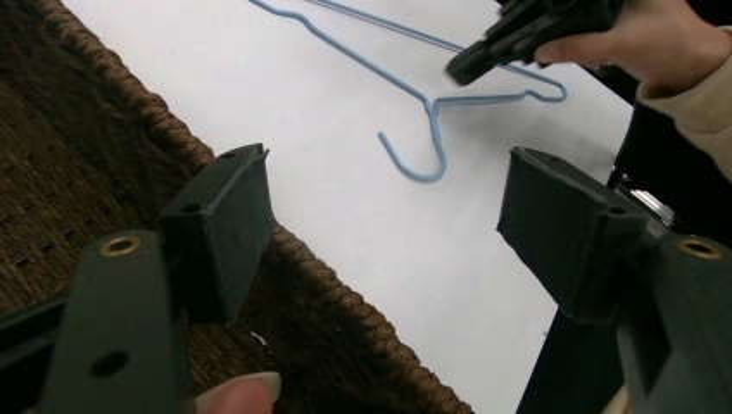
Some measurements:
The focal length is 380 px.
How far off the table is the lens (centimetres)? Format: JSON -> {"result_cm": 22.1}
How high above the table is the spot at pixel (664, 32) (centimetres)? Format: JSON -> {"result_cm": 14.2}
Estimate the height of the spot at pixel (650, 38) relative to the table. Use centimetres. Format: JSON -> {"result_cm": 13.6}
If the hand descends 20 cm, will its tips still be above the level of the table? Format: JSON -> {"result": false}
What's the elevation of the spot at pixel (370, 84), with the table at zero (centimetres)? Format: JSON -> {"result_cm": 0.0}
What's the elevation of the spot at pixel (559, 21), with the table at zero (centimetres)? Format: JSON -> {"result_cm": 11.9}
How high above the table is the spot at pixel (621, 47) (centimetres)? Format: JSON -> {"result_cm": 12.5}
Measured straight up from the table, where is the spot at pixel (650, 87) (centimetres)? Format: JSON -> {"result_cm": 10.6}
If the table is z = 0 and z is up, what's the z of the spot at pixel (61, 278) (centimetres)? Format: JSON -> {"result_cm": 0.0}
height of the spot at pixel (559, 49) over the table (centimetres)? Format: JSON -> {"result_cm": 10.5}
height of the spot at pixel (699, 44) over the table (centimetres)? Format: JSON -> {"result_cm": 14.6}
